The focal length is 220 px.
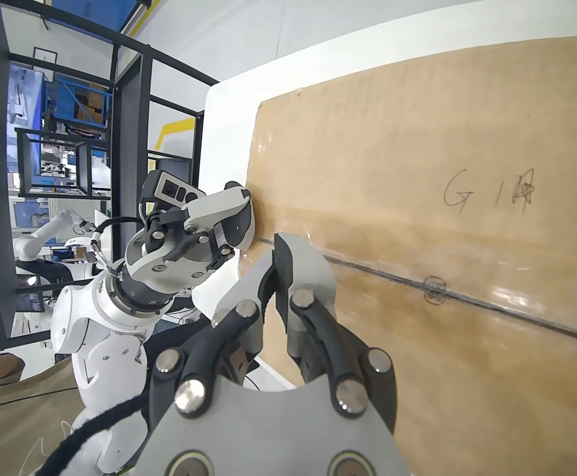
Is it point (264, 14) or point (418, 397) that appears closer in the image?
point (418, 397)

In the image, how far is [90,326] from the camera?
0.23 metres

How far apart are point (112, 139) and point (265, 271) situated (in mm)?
944

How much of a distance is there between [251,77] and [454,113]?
45.4 centimetres

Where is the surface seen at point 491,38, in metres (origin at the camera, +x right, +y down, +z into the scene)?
(0.219, -0.210, 0.187)

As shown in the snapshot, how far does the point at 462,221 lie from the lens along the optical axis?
0.337 feet

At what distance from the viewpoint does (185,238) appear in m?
0.17

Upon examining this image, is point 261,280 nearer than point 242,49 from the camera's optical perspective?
Yes

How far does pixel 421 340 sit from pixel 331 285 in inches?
2.85

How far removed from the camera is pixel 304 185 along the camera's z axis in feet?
0.54

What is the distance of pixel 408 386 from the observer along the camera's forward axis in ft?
0.40

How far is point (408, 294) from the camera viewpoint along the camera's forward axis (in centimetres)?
12.1

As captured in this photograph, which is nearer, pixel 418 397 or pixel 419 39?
pixel 418 397

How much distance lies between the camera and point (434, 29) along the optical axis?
22.0cm

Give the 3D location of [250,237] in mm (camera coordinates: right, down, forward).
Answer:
(-26, -1, 180)

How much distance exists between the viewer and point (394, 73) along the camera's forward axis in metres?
0.12

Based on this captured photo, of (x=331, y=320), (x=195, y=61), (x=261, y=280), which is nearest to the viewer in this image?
(x=331, y=320)

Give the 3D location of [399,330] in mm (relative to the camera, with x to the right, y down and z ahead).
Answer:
(70, 53, 126)

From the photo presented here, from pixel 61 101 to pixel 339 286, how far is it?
3745 millimetres

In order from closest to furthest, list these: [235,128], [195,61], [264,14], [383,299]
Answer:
1. [383,299]
2. [235,128]
3. [264,14]
4. [195,61]

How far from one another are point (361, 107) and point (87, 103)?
3761mm

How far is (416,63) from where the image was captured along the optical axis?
108mm

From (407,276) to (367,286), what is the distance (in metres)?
0.03
